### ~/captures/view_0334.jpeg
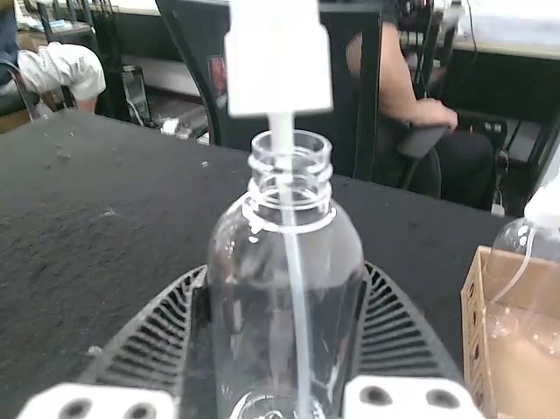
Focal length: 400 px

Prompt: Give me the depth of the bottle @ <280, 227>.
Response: Approx. 10.1 cm

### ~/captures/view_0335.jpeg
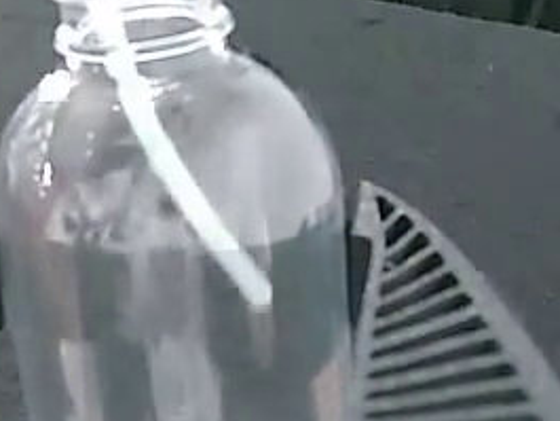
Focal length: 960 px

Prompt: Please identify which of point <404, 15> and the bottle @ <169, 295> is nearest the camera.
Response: The bottle @ <169, 295>

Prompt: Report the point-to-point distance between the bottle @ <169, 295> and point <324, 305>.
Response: Approx. 2.0 cm

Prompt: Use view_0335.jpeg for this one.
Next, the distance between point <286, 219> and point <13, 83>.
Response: Approx. 34.7 cm

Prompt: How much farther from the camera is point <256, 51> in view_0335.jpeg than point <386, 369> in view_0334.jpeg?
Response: 37.1 cm

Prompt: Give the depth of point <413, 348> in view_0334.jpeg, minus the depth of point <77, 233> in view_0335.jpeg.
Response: -2.5 cm

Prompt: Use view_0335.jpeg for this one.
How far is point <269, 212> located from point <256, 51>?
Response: Approx. 35.0 cm

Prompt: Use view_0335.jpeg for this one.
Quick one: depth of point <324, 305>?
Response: Approx. 12.3 cm

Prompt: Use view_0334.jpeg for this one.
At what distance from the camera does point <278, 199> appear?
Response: Approx. 9.9 cm

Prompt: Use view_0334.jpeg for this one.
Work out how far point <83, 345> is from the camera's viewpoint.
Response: Approx. 30.9 cm

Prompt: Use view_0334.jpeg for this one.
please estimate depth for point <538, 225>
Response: Approx. 25.6 cm

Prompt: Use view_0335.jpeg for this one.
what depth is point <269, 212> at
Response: Approx. 11.6 cm

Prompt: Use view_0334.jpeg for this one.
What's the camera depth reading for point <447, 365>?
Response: Approx. 8.3 cm

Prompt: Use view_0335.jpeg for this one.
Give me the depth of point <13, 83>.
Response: Approx. 43.6 cm

